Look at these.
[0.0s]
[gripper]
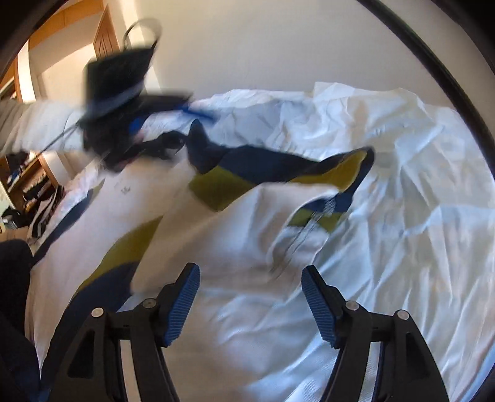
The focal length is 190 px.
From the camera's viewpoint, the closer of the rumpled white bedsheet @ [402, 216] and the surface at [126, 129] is the rumpled white bedsheet @ [402, 216].
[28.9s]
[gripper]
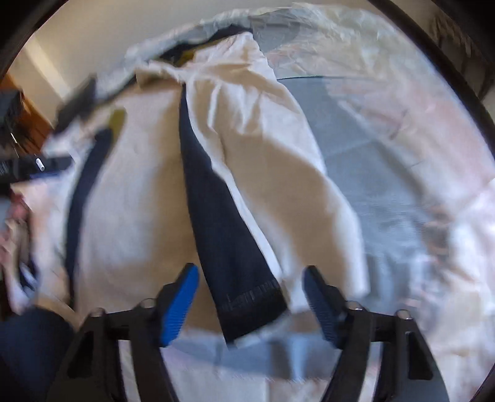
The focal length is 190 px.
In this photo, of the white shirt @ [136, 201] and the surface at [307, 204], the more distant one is the white shirt @ [136, 201].
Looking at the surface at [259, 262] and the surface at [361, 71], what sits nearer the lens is the surface at [259, 262].
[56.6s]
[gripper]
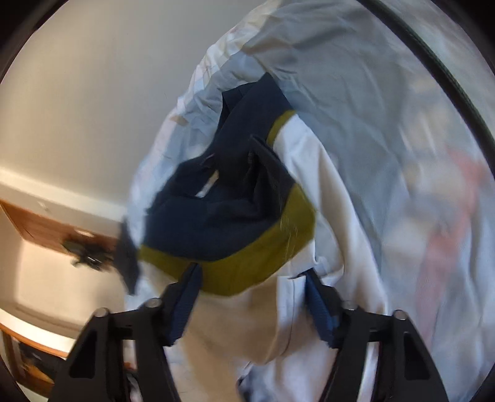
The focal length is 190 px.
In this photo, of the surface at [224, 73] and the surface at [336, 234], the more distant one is the surface at [224, 73].
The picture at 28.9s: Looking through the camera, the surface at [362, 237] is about 13.3 cm away.
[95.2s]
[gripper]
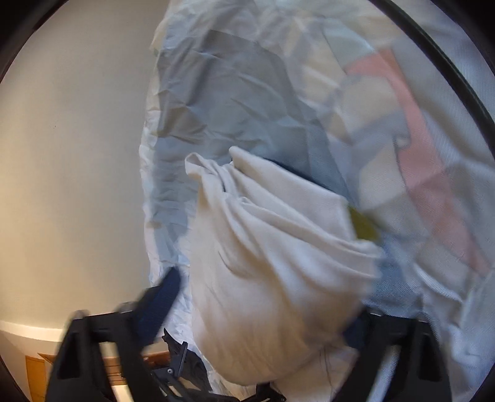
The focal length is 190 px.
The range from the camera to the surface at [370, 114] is 6.8 cm.
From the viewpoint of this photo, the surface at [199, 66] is 15.5 cm away.
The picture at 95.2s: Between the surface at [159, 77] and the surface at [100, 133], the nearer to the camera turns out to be the surface at [159, 77].
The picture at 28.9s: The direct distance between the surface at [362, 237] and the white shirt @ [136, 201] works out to 22.6 cm.
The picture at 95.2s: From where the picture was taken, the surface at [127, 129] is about 52.0 cm away.
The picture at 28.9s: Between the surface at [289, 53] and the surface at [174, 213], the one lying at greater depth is the surface at [289, 53].
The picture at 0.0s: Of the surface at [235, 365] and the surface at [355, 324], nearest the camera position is the surface at [355, 324].
